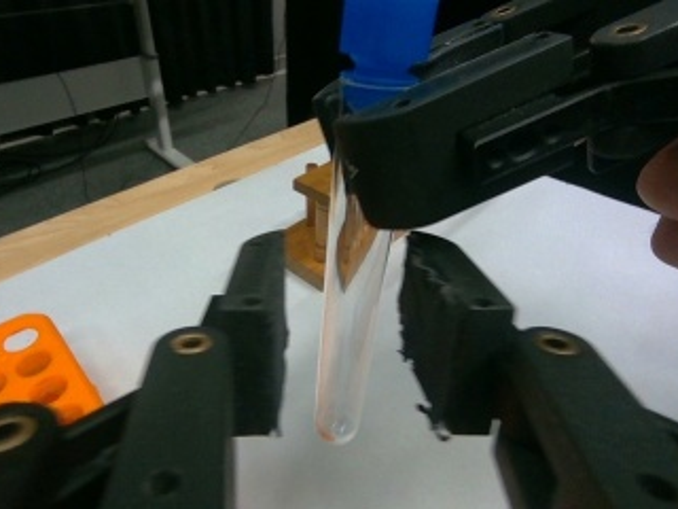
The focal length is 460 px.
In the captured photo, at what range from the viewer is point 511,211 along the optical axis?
0.469 m

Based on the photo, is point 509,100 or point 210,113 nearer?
point 509,100

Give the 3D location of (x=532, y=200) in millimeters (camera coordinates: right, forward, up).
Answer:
(198, 489, 55)

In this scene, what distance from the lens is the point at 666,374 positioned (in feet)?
1.045

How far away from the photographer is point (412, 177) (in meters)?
0.084

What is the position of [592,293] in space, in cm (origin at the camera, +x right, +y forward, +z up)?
(19.9, 37.8, -3.1)

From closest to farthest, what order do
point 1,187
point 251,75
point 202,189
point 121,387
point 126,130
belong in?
point 121,387 < point 202,189 < point 1,187 < point 126,130 < point 251,75

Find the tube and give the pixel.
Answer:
(352, 319)

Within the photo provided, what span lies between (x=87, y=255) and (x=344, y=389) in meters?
0.332

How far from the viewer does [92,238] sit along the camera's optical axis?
42.7cm

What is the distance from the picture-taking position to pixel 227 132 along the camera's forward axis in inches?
82.97

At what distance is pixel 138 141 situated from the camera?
197.4cm

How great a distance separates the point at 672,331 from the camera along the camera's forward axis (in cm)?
35.1

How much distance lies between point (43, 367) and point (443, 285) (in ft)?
0.796

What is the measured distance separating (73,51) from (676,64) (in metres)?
2.151

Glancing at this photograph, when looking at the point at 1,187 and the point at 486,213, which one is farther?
the point at 1,187

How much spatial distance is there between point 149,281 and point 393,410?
8.33 inches

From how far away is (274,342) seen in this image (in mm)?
79
